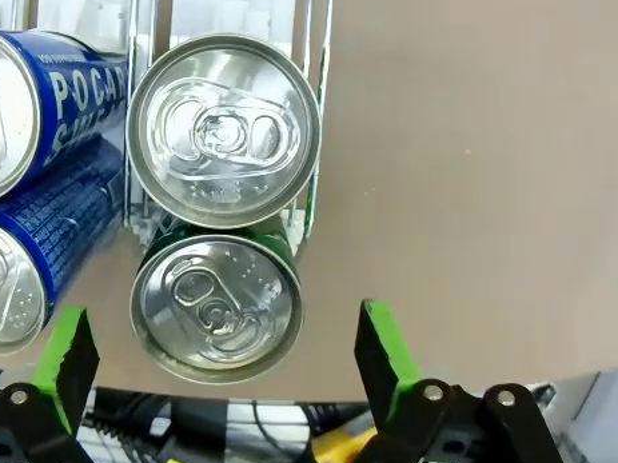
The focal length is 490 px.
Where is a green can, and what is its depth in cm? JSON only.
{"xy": [216, 308], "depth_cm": 13.5}
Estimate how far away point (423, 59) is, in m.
0.26
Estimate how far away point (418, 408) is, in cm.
8.5
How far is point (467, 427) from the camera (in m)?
0.08
